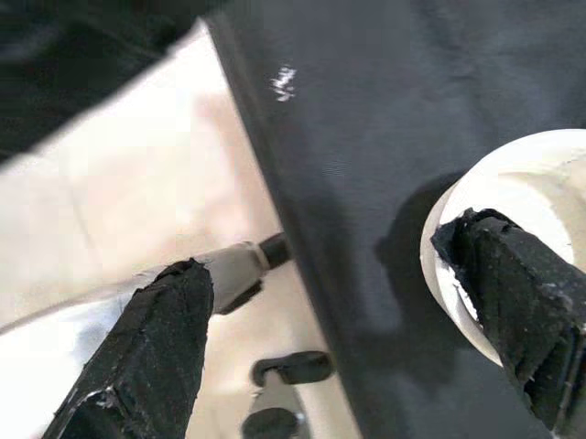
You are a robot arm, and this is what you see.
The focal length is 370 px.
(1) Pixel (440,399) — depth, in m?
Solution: 0.191m.
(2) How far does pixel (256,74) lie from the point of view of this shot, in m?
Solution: 0.227m.
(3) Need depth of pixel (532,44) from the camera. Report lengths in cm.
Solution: 19.9cm.
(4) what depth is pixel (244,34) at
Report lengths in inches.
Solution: 9.1in.
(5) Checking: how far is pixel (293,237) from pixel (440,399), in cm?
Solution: 11.4cm.
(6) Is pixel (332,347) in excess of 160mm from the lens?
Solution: Yep.
